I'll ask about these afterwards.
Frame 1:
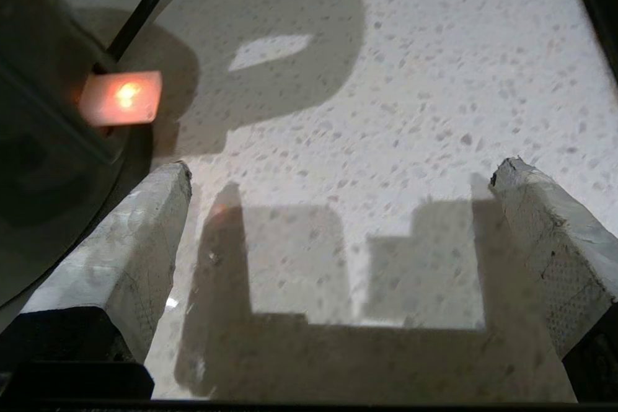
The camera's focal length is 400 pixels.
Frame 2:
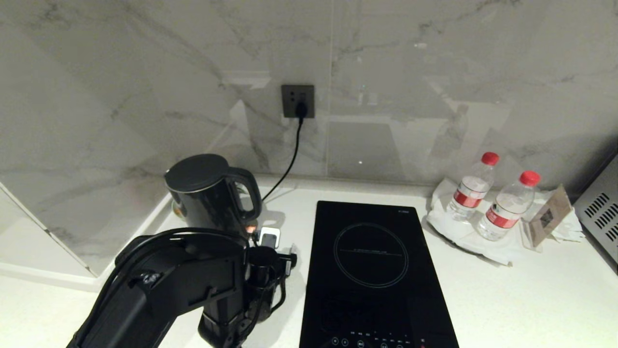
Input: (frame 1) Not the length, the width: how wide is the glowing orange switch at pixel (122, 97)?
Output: Close to 1.6 cm.
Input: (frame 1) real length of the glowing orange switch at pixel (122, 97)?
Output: It measures roughly 2.5 cm.
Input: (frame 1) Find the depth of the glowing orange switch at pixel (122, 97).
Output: Close to 12.6 cm.
